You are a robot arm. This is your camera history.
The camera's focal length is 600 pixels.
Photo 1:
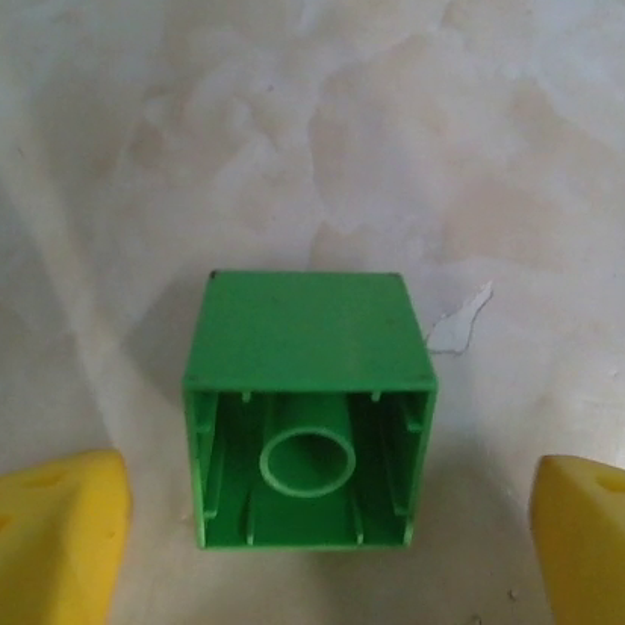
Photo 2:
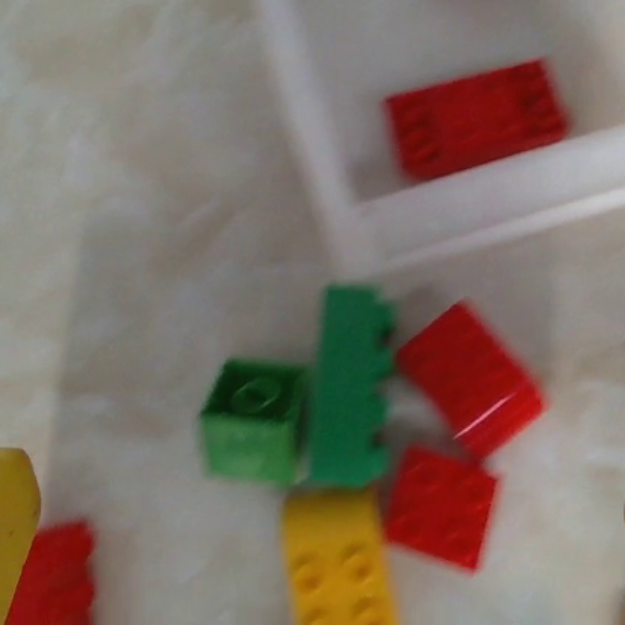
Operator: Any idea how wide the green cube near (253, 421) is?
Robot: approx. 0.034 meters
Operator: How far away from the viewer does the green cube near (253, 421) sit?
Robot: approx. 0.200 meters
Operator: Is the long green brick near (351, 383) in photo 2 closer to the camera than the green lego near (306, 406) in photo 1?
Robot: no
